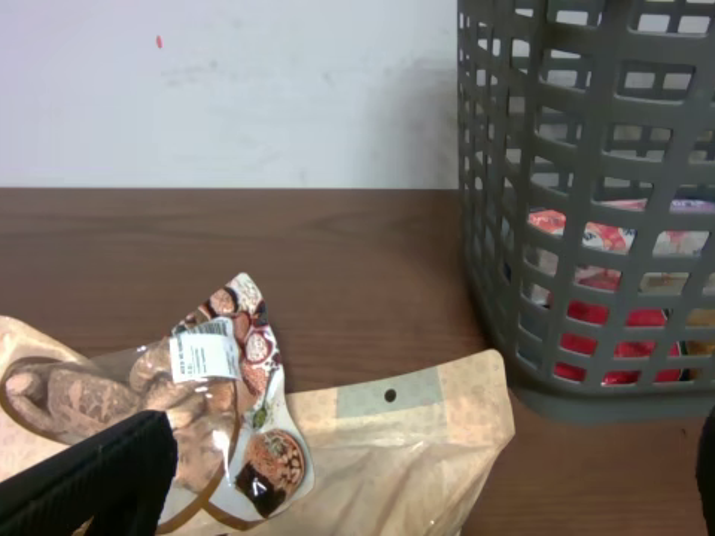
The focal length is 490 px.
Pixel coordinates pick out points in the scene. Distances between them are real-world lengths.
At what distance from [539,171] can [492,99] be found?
6.5 centimetres

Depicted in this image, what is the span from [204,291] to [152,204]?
0.207 metres

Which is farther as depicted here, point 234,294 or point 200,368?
point 234,294

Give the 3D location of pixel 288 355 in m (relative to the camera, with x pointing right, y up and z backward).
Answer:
(-0.049, -0.064, -0.359)

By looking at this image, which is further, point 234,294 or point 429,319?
point 429,319

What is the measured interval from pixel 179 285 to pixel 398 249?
205mm

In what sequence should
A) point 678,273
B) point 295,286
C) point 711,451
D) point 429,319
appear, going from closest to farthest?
point 711,451 < point 678,273 < point 429,319 < point 295,286

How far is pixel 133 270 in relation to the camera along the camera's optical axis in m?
0.463

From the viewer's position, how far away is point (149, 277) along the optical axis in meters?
0.452

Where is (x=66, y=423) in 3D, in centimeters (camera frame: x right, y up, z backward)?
(-15.8, -8.5, -27.7)

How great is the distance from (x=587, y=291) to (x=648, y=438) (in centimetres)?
13.2

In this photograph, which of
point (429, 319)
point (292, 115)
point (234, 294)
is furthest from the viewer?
point (292, 115)

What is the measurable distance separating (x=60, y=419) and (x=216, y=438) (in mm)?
88

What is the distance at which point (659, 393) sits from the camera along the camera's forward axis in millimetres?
274

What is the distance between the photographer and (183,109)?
0.571 metres

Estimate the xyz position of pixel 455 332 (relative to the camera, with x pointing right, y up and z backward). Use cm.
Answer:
(7.7, -5.1, -37.5)

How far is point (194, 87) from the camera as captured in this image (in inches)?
21.94

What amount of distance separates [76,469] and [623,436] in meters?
0.303

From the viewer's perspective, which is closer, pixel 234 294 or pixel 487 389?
pixel 487 389

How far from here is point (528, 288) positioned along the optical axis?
0.845ft

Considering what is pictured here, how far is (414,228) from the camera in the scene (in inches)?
20.64

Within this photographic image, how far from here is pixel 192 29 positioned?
1.725 ft

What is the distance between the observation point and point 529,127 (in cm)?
21.2
